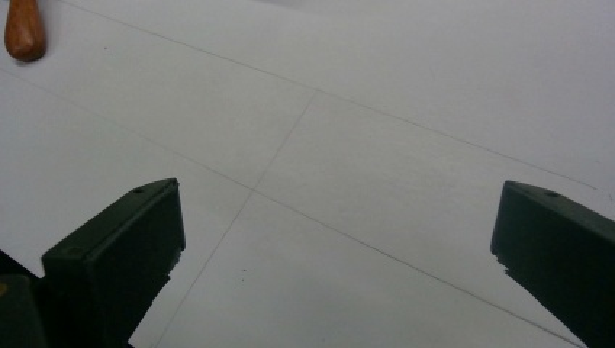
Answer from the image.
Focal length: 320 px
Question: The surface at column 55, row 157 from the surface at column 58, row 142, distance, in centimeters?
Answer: 1.3 cm or so.

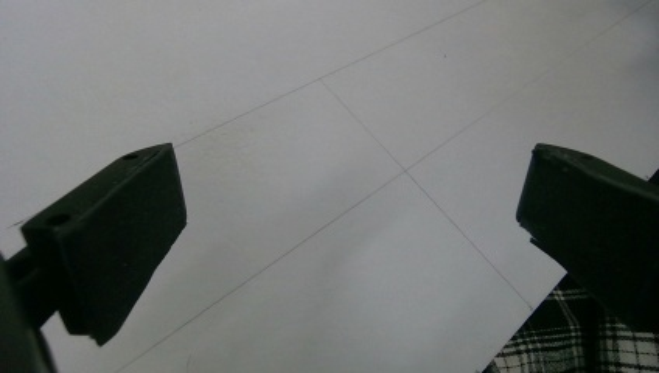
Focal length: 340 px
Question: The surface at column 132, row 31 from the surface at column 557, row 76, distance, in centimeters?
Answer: 33.9 cm or so.

